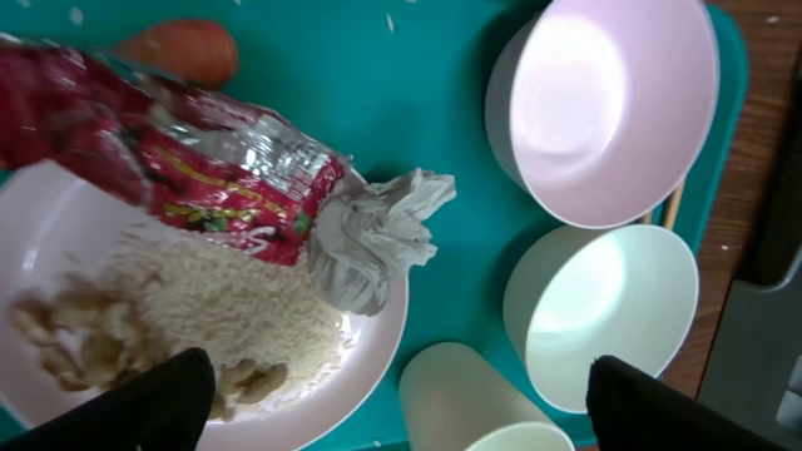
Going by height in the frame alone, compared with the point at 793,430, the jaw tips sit higher.
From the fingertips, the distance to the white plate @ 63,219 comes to 16 centimetres.
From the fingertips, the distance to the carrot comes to 14 centimetres.
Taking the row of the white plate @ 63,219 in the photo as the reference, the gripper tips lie below it.
